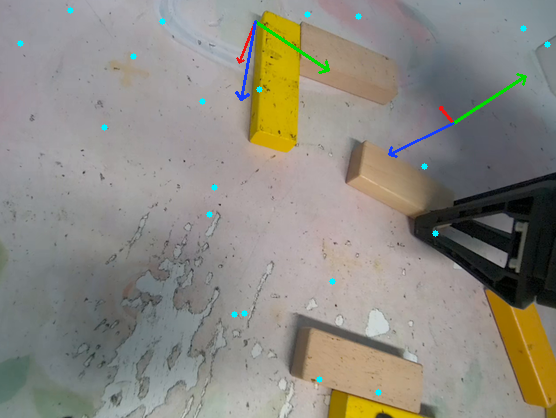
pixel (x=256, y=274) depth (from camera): 18.5 centimeters
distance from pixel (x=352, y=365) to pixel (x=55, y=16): 26.5 centimeters
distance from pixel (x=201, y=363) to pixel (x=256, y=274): 5.9 centimeters
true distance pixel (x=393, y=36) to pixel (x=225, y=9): 16.3 centimeters
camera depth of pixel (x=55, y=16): 17.1 centimeters
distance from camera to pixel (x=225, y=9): 23.1 centimeters
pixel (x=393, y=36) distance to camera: 31.5 centimeters
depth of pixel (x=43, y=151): 14.6 centimeters
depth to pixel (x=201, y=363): 15.4 centimeters
